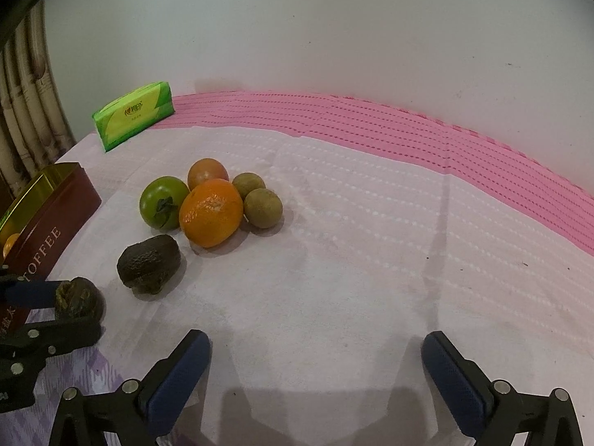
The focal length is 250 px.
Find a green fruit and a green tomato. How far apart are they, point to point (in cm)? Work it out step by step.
Green fruit: pixel (263, 207), depth ≈ 13.9 cm
Green tomato: pixel (162, 198), depth ≈ 13.4 cm
Offset in the image plane ≈ 6.6 cm
Depth offset = 13.9 - 13.4 = 0.5 cm
Total distance = sqrt(offset in the image plane^2 + depth offset^2) = sqrt(6.6^2 + 0.5^2) = 6.6 cm
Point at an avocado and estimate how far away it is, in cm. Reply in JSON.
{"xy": [149, 263], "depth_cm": 10.9}
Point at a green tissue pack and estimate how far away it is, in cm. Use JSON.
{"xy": [135, 111], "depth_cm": 25.7}
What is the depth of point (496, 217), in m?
0.17
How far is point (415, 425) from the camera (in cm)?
8.7
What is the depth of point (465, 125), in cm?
26.3
